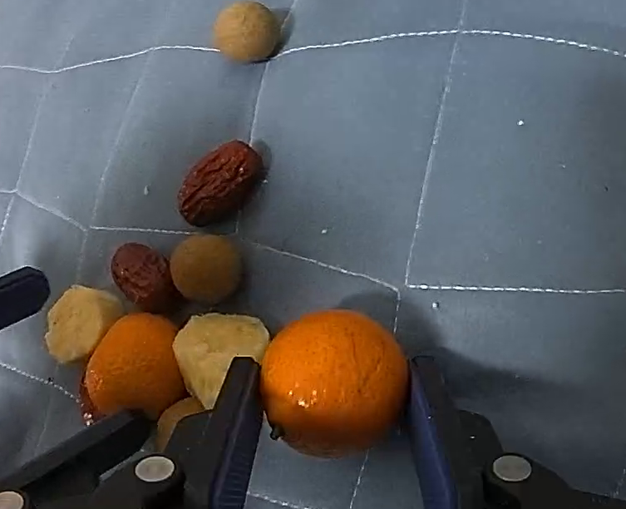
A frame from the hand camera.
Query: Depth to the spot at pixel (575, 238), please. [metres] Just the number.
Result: 0.113
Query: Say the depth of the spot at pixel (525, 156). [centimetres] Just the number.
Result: 12.4
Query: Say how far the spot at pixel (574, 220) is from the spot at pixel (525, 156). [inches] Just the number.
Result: 0.8
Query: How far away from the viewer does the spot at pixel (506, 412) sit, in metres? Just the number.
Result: 0.110
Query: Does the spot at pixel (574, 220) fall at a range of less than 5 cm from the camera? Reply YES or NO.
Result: NO.
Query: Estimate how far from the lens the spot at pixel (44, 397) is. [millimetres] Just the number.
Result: 180
